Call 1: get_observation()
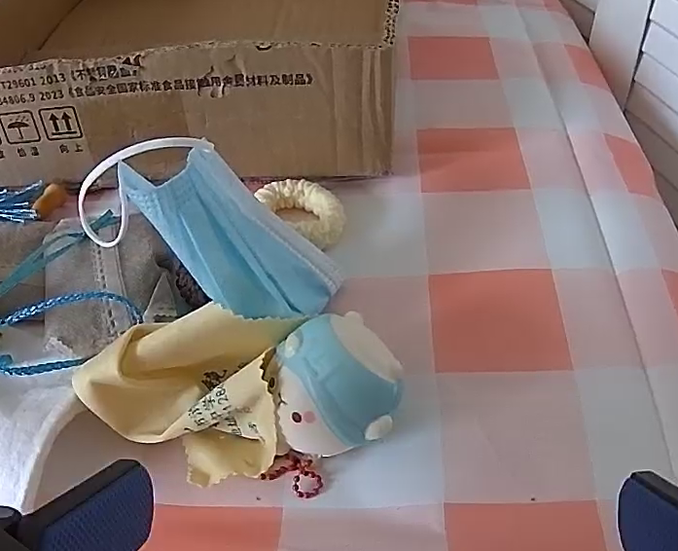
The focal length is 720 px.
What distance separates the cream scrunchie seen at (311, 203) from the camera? The camera is 346 millimetres from the cream scrunchie seen at (311, 203).
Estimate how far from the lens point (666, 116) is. Around 453 millimetres.
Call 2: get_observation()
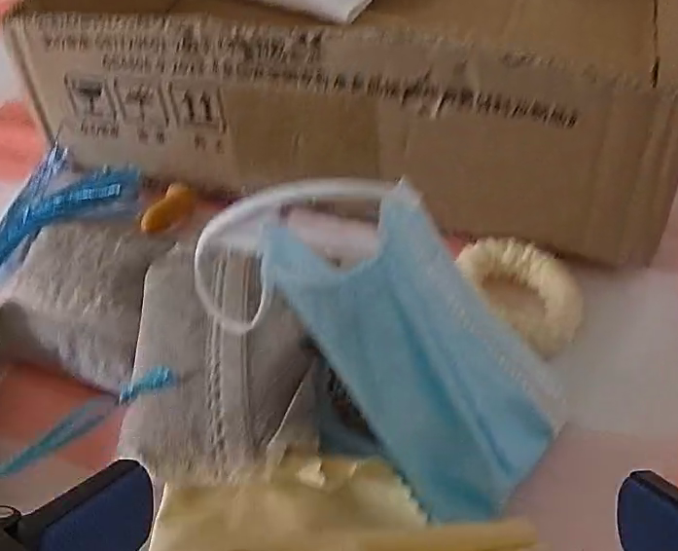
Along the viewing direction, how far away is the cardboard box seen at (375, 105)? Maybe 225 millimetres.
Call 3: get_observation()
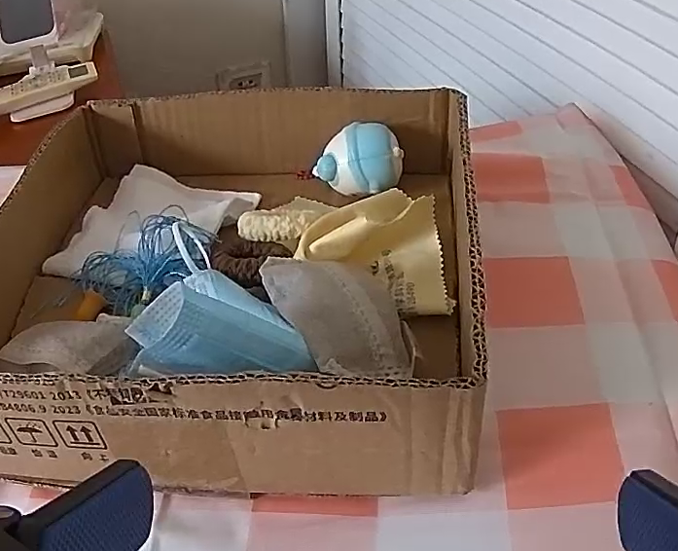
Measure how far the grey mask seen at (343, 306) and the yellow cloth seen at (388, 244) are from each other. That's roughly 72 millimetres.
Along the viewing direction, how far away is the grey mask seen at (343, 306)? Close to 323 millimetres.
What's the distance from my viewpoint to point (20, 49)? About 715 millimetres.
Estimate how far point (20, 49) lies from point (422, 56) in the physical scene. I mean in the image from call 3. About 455 millimetres apart.
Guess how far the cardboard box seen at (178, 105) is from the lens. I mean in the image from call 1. That's 332 millimetres.
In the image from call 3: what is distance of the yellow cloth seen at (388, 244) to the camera About 383 millimetres from the camera.
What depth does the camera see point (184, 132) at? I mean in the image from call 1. Somewhere near 344 millimetres.
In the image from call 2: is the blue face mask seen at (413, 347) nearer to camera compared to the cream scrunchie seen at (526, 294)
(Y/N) Y
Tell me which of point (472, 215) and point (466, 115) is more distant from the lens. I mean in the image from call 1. Point (466, 115) is the more distant one.
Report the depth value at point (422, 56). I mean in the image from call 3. Somewhere near 812 millimetres.
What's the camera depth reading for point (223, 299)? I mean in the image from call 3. About 288 millimetres.
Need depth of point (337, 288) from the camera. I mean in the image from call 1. The depth is 314 millimetres.
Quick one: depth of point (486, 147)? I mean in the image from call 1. Somewhere near 384 millimetres.
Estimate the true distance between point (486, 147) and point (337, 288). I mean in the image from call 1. Close to 130 millimetres.
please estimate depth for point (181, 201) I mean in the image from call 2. 271 millimetres from the camera.
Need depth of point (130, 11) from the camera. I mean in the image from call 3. Looks like 982 millimetres.
